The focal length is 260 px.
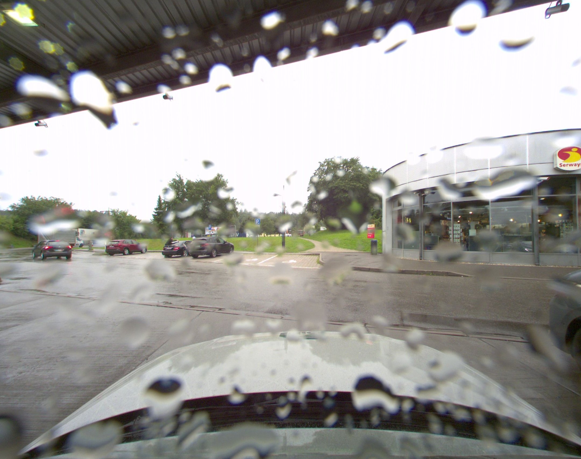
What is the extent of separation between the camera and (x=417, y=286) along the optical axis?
292 inches

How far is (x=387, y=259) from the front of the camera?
13831 millimetres

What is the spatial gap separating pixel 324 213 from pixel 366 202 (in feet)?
26.7

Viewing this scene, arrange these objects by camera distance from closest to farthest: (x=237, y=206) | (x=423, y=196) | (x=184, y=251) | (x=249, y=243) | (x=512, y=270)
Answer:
(x=512, y=270), (x=423, y=196), (x=184, y=251), (x=249, y=243), (x=237, y=206)

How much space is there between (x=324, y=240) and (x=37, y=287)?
28032 mm

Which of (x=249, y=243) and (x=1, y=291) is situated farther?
(x=249, y=243)

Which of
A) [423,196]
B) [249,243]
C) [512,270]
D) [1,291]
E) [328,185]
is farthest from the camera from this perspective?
[328,185]

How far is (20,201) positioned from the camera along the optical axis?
57451 millimetres

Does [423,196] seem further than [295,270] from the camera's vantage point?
Yes

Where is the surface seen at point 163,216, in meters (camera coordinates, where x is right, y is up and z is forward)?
(-23.15, 2.32, 48.26)

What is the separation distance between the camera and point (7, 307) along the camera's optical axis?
19.3 feet

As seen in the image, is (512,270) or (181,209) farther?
(181,209)

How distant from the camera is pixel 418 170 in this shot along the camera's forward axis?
13570 millimetres

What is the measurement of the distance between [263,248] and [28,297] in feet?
67.6

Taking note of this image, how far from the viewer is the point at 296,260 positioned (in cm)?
1628

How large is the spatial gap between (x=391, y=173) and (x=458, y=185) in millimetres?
4140

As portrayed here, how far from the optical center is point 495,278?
27.9ft

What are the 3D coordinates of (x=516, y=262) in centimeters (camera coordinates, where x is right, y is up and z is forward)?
(969, -138, 1089)

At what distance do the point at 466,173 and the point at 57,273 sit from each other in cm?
1900

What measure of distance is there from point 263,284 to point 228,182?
51.0 m

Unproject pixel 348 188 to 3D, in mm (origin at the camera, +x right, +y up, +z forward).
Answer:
(9049, 6274, 40381)

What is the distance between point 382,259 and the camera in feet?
45.4

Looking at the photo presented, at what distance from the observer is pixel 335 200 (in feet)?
146
